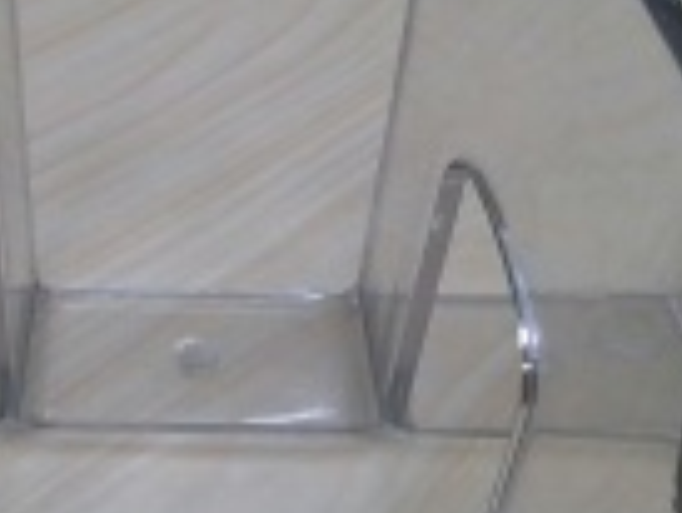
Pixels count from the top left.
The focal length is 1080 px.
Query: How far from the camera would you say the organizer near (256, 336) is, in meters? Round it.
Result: 0.25
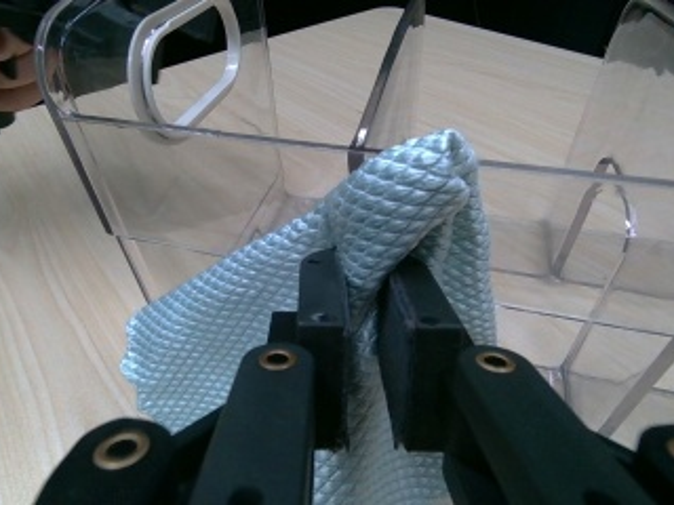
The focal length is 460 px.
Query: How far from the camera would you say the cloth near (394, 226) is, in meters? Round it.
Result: 0.09
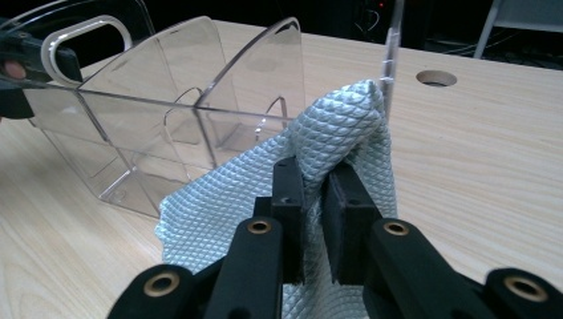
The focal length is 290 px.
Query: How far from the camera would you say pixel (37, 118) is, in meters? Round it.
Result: 0.19
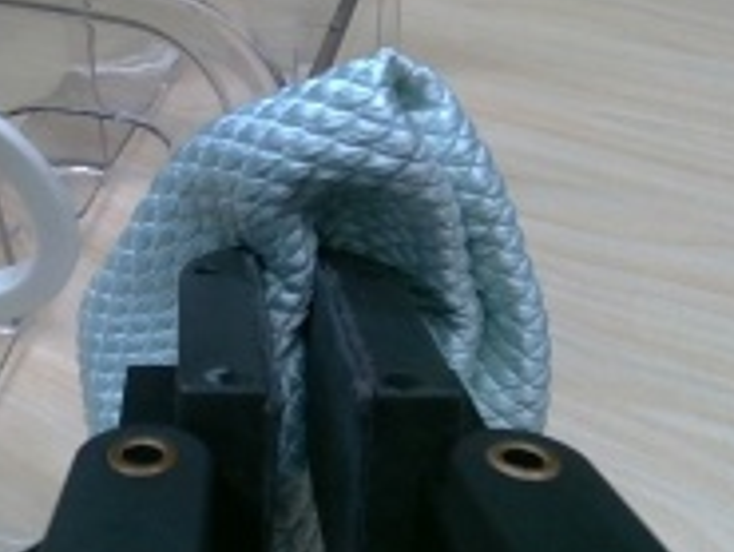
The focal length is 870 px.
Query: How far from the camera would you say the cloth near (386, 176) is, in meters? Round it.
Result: 0.09
